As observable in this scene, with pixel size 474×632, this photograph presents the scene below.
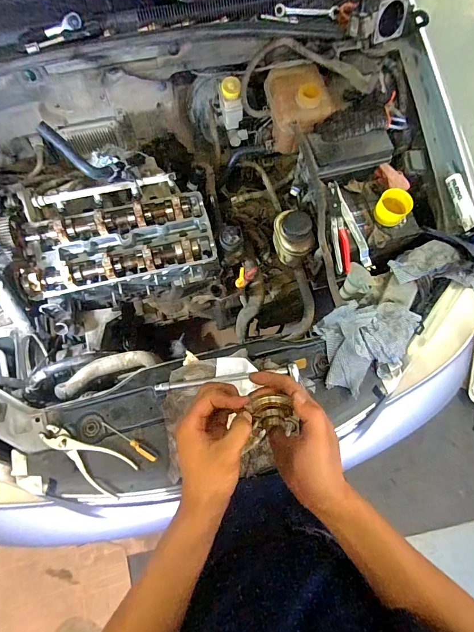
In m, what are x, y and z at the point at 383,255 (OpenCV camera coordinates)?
(0.340, -0.140, 0.787)

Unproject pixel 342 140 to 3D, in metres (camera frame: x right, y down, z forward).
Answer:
(0.253, -0.419, 0.804)

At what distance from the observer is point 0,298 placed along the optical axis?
2.312 ft

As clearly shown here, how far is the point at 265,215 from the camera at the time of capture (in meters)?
0.975

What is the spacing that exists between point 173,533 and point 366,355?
19.36 inches

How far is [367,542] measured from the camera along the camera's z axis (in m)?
0.350

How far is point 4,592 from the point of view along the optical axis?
1259mm

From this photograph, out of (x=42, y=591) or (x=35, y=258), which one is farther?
(x=42, y=591)

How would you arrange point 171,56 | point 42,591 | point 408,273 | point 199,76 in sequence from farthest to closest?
point 42,591 > point 199,76 > point 171,56 > point 408,273

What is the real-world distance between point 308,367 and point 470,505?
1.257 meters

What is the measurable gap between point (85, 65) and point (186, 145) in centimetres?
36.7

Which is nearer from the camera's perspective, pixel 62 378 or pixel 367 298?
pixel 367 298

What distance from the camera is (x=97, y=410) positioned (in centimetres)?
68.1

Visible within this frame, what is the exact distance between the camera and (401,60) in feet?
2.786

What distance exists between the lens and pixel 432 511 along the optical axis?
1.383 metres

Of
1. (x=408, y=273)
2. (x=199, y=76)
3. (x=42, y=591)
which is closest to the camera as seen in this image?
(x=408, y=273)

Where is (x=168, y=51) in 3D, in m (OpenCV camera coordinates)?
(-0.165, -0.635, 0.804)

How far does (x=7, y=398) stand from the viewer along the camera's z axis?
681 millimetres

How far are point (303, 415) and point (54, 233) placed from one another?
71.7 centimetres

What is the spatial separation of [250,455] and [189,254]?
0.458 meters

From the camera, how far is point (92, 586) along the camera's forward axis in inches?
49.88

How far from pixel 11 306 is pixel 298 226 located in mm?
648

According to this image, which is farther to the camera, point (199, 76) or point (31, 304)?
point (199, 76)
